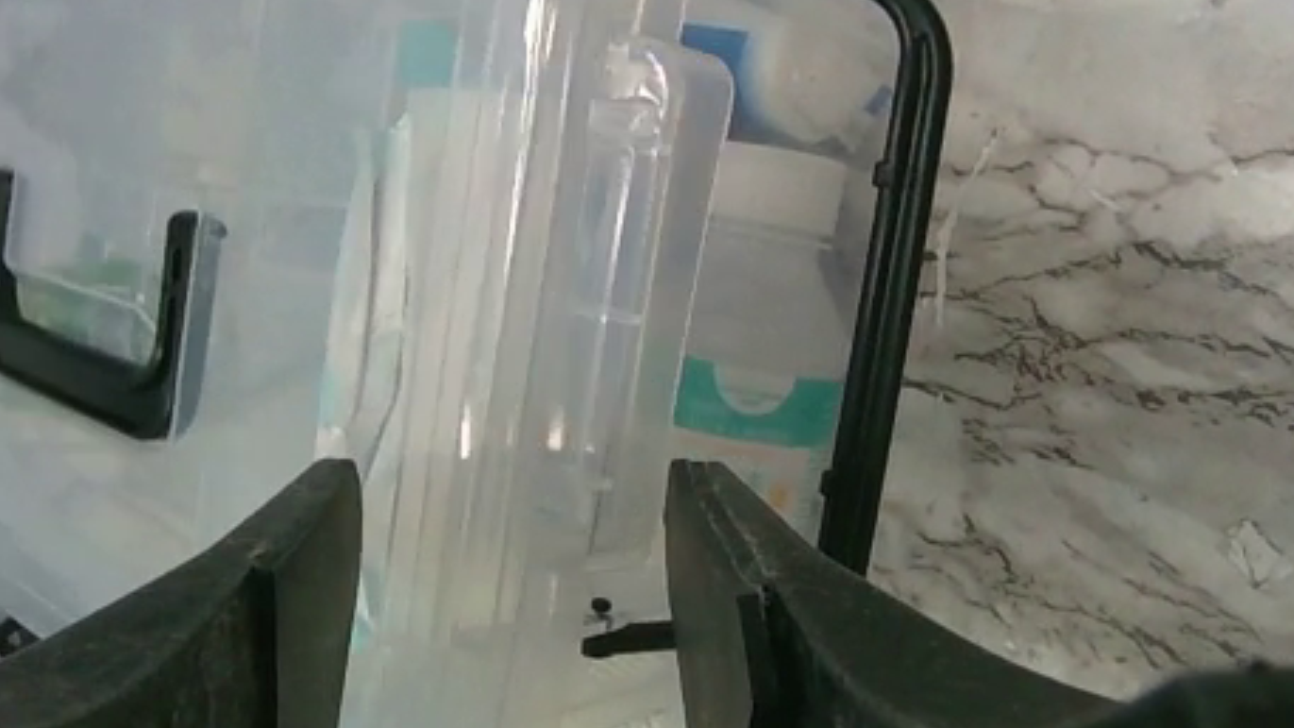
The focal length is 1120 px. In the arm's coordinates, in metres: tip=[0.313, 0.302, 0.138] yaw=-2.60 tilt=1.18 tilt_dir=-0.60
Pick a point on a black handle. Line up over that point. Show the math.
Black handle: pixel (72, 364)
Going straight down, the gripper lands at: (515, 478)
Gap right in the image ≈ -0.109 m
Gap up in the image ≈ 0.022 m
Image right, in the arm's axes = (cos(yaw), sin(yaw)) = (cos(-2.60), sin(-2.60)) = (-0.857, -0.516)
Image up, in the arm's axes = (-sin(yaw), cos(yaw)) = (0.516, -0.857)
Move = gap right × image right + gap up × image up = -0.109 × (-0.857, -0.516) + 0.022 × (0.516, -0.857) = (0.105, 0.037) m
New position = tip + move = (0.313, 0.302) + (0.105, 0.037) = (0.418, 0.339) m
Length of the move = √(0.105² + 0.037²) = 0.111 m
Lined up before moving (within 0.02 m)? 0.111 ≥ 0.02, so no
